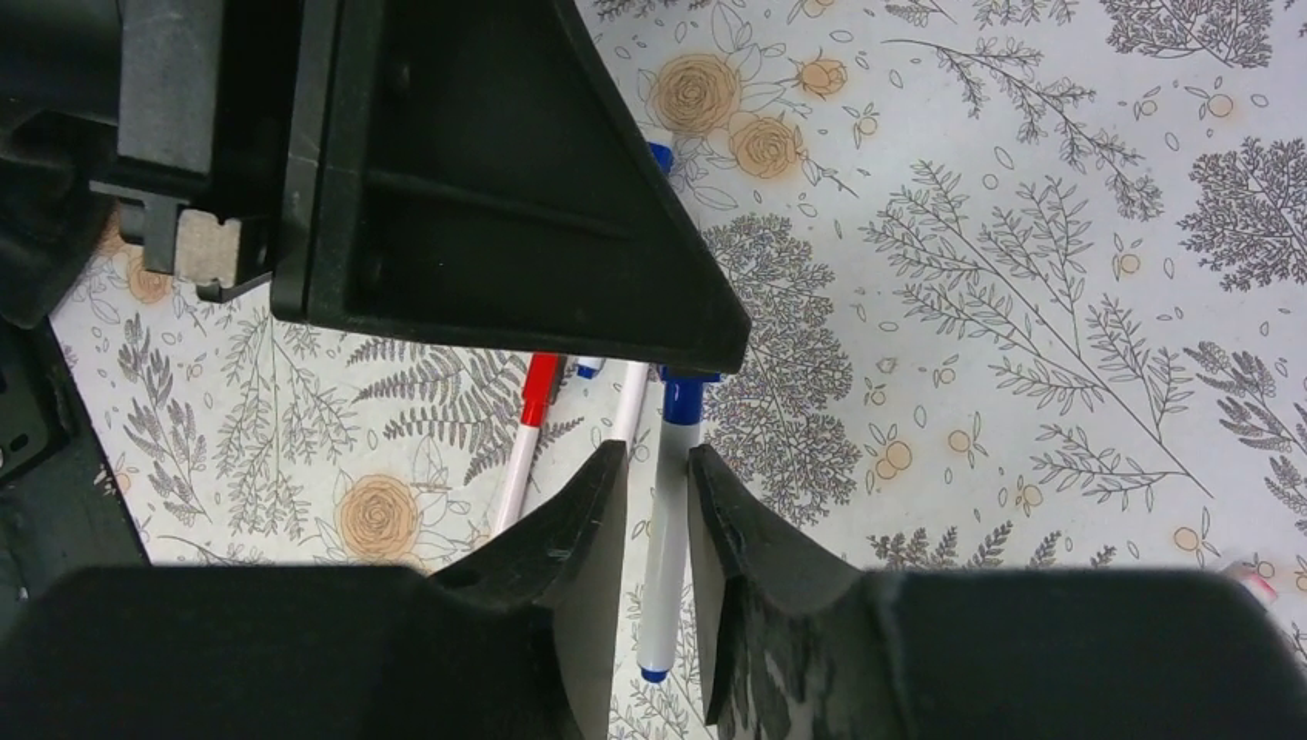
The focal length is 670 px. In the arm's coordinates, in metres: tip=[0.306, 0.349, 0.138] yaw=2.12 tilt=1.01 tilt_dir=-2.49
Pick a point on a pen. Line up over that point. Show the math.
Pen: pixel (541, 370)
Where the gripper would land: (657, 459)
Gap right in the image ≈ -0.070 m
Gap up in the image ≈ 0.038 m
Image right, in the arm's axes = (cos(yaw), sin(yaw)) = (cos(2.12), sin(2.12)) = (-0.522, 0.853)
Image up, in the arm's axes = (-sin(yaw), cos(yaw)) = (-0.853, -0.522)
Move = gap right * image right + gap up * image up = -0.070 * (-0.522, 0.853) + 0.038 * (-0.853, -0.522) = (0.004, -0.080) m
Goal = tip + move = (0.306, 0.349) + (0.004, -0.080) = (0.310, 0.269) m
Length of the move = sqrt(0.004^2 + (-0.080)^2) = 0.080 m
Lined up to begin with (within 0.02 m)? 0.080 >= 0.02, so no
